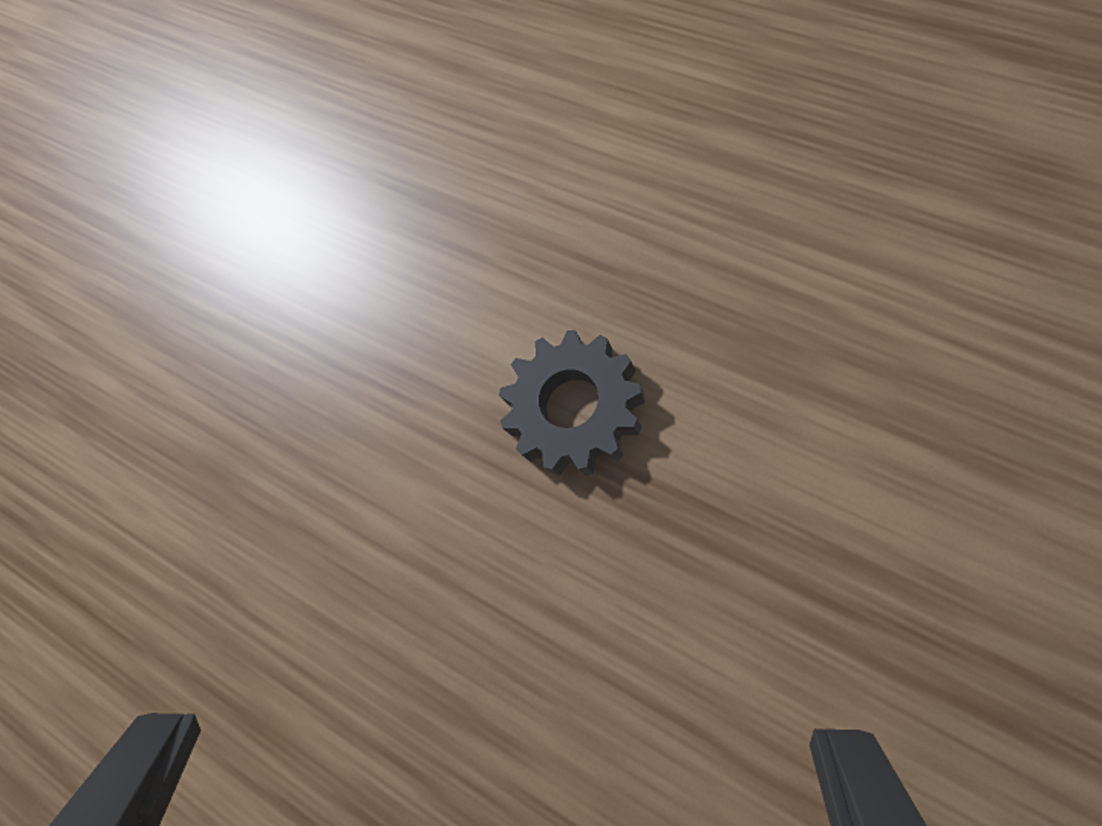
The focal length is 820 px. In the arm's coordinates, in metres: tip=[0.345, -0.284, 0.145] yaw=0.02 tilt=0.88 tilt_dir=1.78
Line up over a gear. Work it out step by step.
Gear: at (588, 433)
Going straight down, the gripper lands at: (587, 702)
Error right in the picture ≈ 0.002 m
Error up in the picture ≈ 0.063 m
Picture right, in the arm's axes = (cos(yaw), sin(yaw)) = (cos(0.02), sin(0.02)) = (1.000, 0.020)
Picture up, in the arm's axes = (-sin(yaw), cos(yaw)) = (-0.020, 1.000)
Move = error right * picture right + error up * picture up = 0.002 * (1.000, 0.020) + 0.063 * (-0.020, 1.000) = (0.001, 0.063) m
Goal = tip + move = (0.345, -0.284) + (0.001, 0.063) = (0.346, -0.221) m
Distance to move = sqrt(0.001^2 + 0.063^2) = 0.063 m
Already lined up (within 0.02 m)? 0.063 >= 0.02, so no
